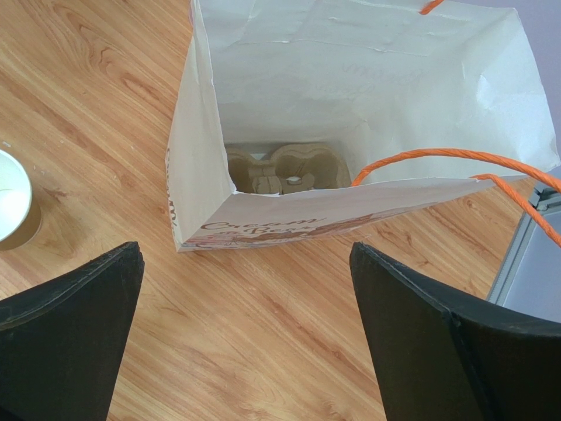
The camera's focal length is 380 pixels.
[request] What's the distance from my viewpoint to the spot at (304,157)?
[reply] 44.3 cm
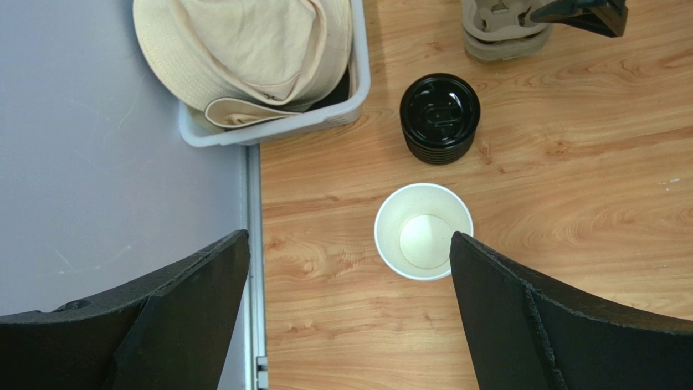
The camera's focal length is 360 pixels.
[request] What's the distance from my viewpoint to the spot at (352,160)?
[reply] 51.9 cm
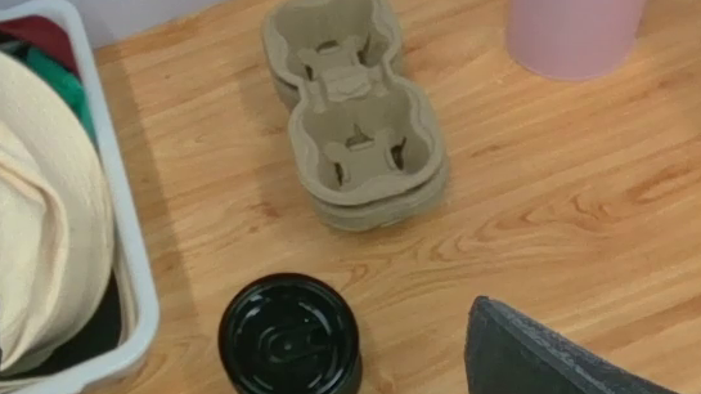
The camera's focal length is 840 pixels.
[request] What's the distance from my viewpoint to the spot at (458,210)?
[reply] 67.1 cm
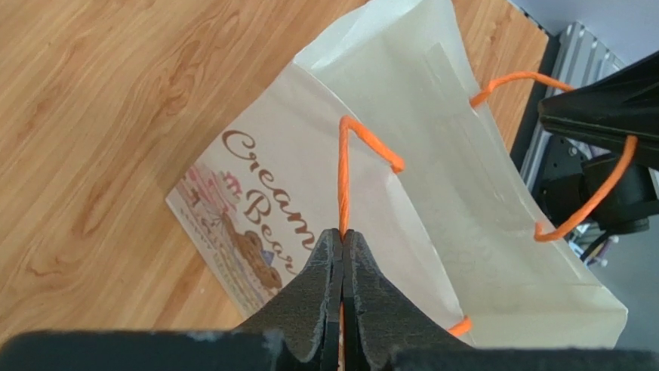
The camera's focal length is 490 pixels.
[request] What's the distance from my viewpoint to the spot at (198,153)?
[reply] 45.5 cm
